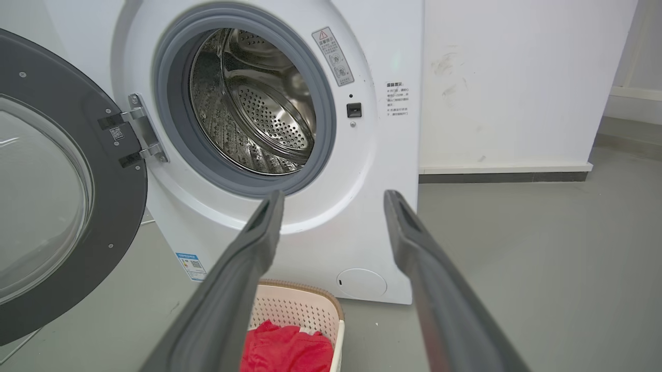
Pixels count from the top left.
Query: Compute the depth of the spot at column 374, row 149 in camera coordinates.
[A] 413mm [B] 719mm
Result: [A] 413mm
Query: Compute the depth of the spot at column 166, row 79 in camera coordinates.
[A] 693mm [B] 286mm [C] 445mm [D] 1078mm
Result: [C] 445mm
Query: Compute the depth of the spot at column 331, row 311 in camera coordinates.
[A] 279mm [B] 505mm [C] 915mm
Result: [B] 505mm
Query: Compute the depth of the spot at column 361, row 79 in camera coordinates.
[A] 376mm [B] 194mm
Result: [A] 376mm
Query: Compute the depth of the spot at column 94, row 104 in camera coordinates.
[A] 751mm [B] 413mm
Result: [B] 413mm
